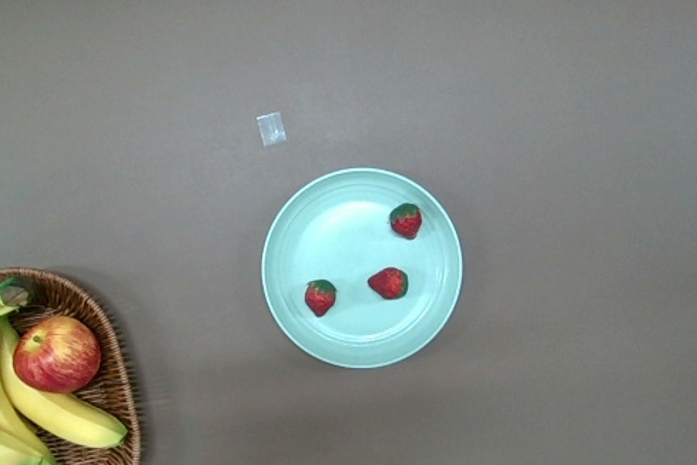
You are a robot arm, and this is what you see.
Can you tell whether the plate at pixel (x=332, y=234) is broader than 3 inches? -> Yes
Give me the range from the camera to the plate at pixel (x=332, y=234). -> 22 inches
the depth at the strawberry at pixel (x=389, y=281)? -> 21 inches
